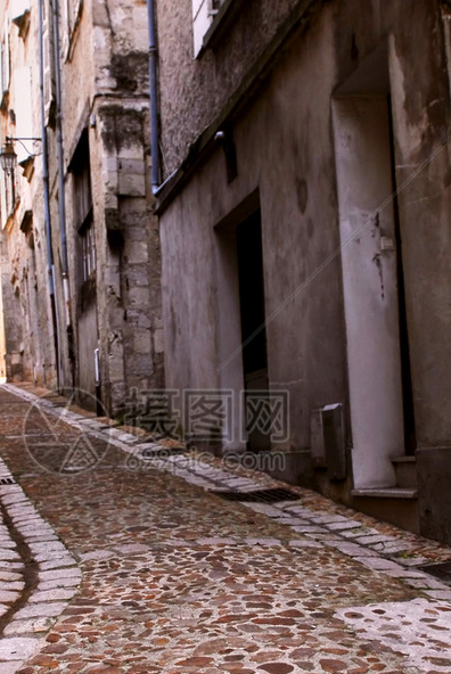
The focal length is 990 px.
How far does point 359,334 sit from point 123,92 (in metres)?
7.88

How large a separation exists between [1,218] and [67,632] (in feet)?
91.8

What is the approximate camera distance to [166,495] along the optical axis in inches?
281

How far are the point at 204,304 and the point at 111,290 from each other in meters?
3.39

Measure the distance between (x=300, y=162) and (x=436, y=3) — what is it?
206 cm

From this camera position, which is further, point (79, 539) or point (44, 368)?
point (44, 368)

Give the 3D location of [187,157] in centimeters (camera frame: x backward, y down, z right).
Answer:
(-1010, -177, -39)

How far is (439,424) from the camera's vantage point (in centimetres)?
522

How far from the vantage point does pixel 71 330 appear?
16.9m

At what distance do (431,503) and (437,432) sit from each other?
41cm

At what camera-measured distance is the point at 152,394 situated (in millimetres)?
12212

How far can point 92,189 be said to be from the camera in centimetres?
1373

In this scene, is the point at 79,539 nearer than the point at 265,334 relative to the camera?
Yes

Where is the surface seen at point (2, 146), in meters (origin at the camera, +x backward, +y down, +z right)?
(-28.01, -5.29, -6.23)

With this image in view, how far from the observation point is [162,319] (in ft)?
39.9

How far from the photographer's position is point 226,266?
9.45m

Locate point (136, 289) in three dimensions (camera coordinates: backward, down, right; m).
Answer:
(-12.97, -0.60, -1.17)

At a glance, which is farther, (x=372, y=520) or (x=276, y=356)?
(x=276, y=356)

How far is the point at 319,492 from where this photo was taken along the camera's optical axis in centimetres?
704

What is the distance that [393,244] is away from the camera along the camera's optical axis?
649 cm

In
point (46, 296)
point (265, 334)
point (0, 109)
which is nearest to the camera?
point (265, 334)

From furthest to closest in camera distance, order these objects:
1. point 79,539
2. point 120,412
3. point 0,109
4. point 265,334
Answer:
1. point 0,109
2. point 120,412
3. point 265,334
4. point 79,539

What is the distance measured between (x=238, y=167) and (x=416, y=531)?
406 centimetres
